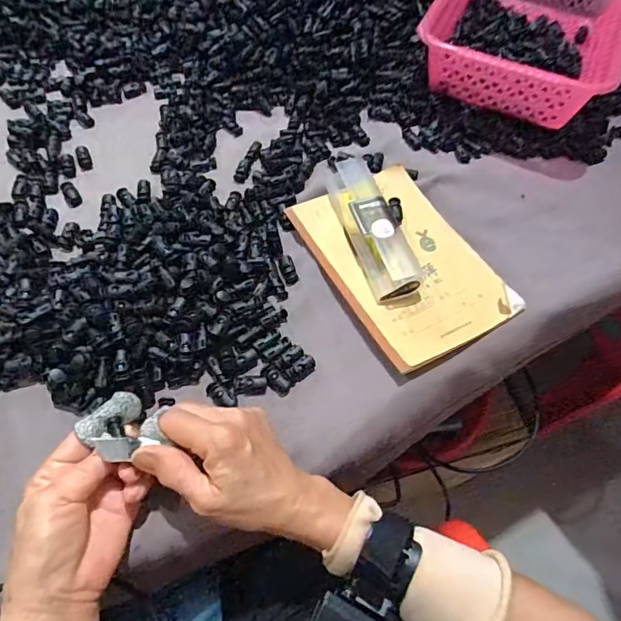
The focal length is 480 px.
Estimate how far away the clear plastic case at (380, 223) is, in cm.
46.5
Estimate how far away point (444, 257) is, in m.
0.457
